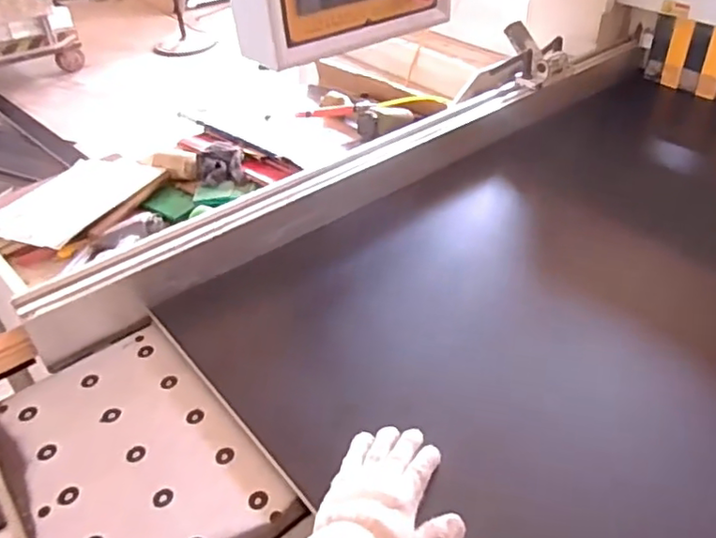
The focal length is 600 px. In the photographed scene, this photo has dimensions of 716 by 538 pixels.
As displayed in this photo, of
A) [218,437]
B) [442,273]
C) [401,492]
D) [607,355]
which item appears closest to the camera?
[401,492]

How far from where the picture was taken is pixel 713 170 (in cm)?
158.3

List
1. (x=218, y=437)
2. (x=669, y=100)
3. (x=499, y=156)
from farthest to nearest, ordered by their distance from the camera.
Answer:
1. (x=669, y=100)
2. (x=499, y=156)
3. (x=218, y=437)

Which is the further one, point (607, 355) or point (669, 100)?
point (669, 100)

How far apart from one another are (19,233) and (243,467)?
75.3 centimetres

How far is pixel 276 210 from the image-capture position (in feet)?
3.533

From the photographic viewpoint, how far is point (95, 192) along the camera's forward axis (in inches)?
53.28

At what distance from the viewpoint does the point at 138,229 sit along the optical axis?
1.188m

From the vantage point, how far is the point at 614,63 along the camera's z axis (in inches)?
67.66

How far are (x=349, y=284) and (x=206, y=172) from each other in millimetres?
493

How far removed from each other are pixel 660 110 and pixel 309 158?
1.048 metres

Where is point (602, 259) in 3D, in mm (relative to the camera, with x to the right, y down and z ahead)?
(424, -17, 1001)

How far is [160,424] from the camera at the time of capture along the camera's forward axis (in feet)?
2.630

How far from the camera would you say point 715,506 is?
76.3 centimetres

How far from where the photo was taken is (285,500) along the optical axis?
71.2 centimetres

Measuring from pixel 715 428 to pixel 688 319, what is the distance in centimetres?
18.1

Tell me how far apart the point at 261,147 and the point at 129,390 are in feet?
2.239

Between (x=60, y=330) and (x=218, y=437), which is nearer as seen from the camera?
(x=218, y=437)

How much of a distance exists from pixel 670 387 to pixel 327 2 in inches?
32.53

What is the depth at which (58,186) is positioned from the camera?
1.396 meters

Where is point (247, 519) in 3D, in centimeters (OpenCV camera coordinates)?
(-11.8, 27.1, 69.9)

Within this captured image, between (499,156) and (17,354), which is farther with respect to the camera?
(499,156)

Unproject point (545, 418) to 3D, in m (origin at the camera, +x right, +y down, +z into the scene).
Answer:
(0.287, 0.224, 0.910)
